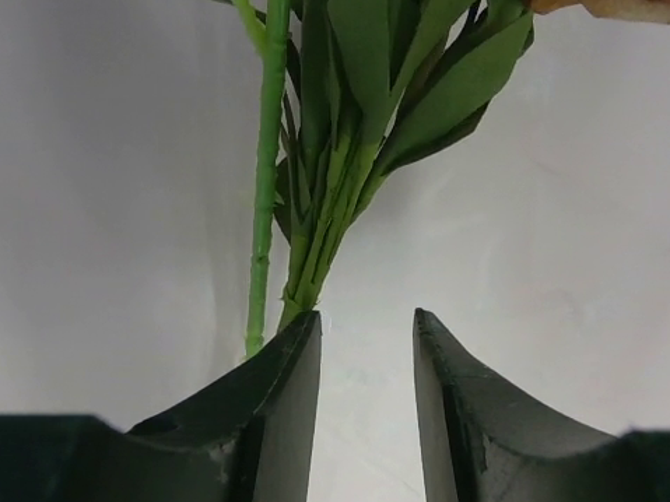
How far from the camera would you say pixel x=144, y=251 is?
16.5 centimeters
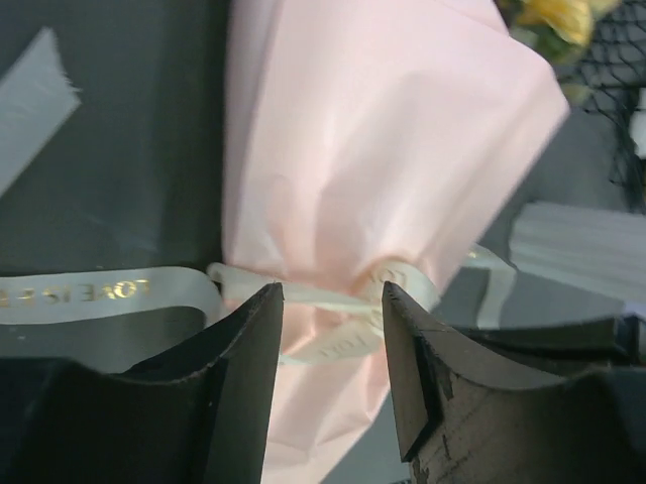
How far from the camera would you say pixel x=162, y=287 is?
22.9 centimeters
